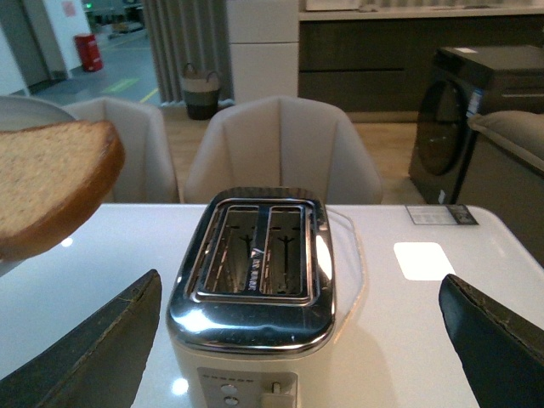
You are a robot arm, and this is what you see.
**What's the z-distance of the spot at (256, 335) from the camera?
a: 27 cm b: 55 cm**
a

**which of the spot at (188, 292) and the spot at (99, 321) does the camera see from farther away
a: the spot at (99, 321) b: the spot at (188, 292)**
b

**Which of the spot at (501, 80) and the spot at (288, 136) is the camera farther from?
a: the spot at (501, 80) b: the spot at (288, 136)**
a

